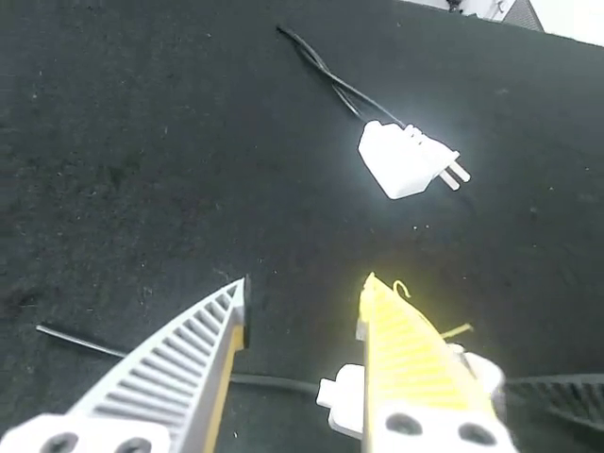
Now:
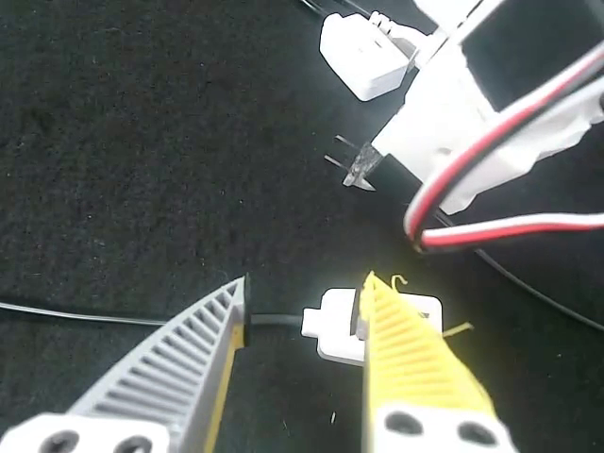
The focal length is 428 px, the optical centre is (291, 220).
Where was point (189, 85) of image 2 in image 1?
[243, 163]
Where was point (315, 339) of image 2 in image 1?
[328, 409]
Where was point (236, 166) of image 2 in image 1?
[275, 239]
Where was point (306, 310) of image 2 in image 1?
[322, 381]
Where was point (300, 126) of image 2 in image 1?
[334, 212]
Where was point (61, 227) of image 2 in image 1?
[117, 271]
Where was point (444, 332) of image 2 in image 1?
hidden
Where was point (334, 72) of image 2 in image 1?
[369, 169]
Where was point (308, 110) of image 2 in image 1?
[342, 199]
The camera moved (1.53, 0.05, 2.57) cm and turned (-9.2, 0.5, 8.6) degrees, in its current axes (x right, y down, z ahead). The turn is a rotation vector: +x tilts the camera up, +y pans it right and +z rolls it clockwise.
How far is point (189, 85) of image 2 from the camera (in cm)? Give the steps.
In image 1: (243, 163)
Lens distortion: small
Corrected for the turn = (243, 163) rotated by (9.2, -0.5, -8.6) degrees = (224, 100)
Parallax in x = 224 - 189 = 35 px
Pixels from centre = 224 - 291 = -67 px
Depth = (focal length * move right - pixels from centre * move ahead) / parallax = (428 * 1.53 - (-67) * 2.57) / 35 = (654.84 - (-172.19)) / 35 = 827.03 / 35 = 23.6 cm
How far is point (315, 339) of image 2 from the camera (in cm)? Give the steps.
In image 1: (328, 409)
Lens distortion: small
Corrected for the turn = (328, 409) rotated by (9.2, -0.5, -8.6) degrees = (344, 325)
Parallax in x = 344 - 315 = 29 px
Pixels from centre = 344 - 291 = 53 px
Depth = (focal length * move right - pixels from centre * move ahead) / parallax = (428 * 1.53 - 53 * 2.57) / 29 = (654.84 - 136.21) / 29 = 518.63 / 29 = 17.9 cm
